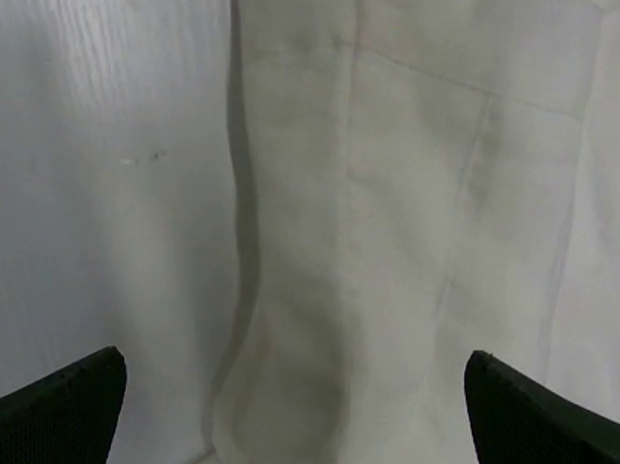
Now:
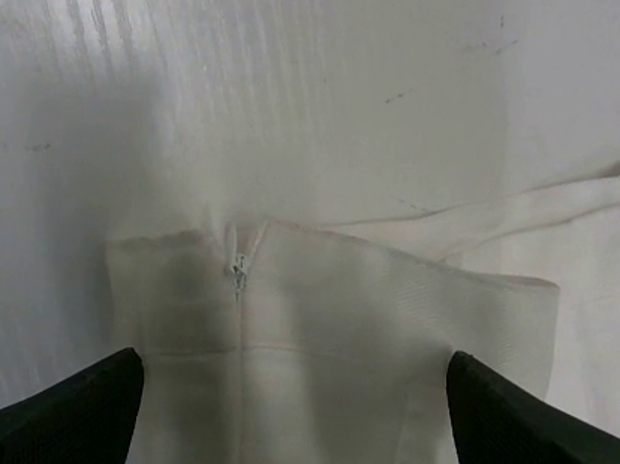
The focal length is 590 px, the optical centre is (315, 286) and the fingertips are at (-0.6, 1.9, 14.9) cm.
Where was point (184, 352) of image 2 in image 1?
[305, 46]
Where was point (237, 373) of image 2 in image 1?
[350, 68]
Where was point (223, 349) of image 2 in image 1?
[341, 43]
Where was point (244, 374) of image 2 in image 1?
[355, 71]
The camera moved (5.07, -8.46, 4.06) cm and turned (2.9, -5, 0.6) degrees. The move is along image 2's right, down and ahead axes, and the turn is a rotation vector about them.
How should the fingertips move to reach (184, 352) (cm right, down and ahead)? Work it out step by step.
In image 1: (305, 46)
Lens distortion: small
Corrected for the turn = (305, 46) rotated by (-2.9, 5, -0.6) degrees = (354, 80)
Shift in y = 80 - 352 = -272 px
Pixels from centre = 80 - 286 = -206 px
Depth = (focal length * move down - pixels from centre * move ahead) / shift = (590 * (-8.46) - (-206) * 4.06) / (-272) = (-4991.4 - (-836.36)) / (-272) = -4155.04 / (-272) = 15.3 cm
Right of the camera = (x - centre x) * depth / focal length = (184 - 315) * 15.3 / 590 = -3.4 cm
Down from the camera = (y - centre y) * depth / focal length = (352 - 286) * 15.3 / 590 = 1.7 cm
Offset = (right, down, depth) - fingertips = (-3.4, 1.7, 15.3) - (-0.6, 1.9, 14.9) = (-2.8, -0.2, 0.4) cm
Between the fingers? maybe
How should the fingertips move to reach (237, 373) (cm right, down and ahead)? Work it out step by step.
In image 1: (350, 68)
Lens distortion: small
Corrected for the turn = (350, 68) rotated by (-2.9, 5, -0.6) degrees = (399, 99)
Shift in y = 99 - 373 = -274 px
Pixels from centre = 99 - 286 = -187 px
Depth = (focal length * move down - pixels from centre * move ahead) / shift = (590 * (-8.46) - (-187) * 4.06) / (-274) = (-4991.4 - (-759.22)) / (-274) = -4232.18 / (-274) = 15.4 cm
Right of the camera = (x - centre x) * depth / focal length = (237 - 315) * 15.4 / 590 = -2.0 cm
Down from the camera = (y - centre y) * depth / focal length = (373 - 286) * 15.4 / 590 = 2.3 cm
Offset = (right, down, depth) - fingertips = (-2.0, 2.3, 15.4) - (-0.6, 1.9, 14.9) = (-1.4, 0.4, 0.5) cm
Between the fingers? yes
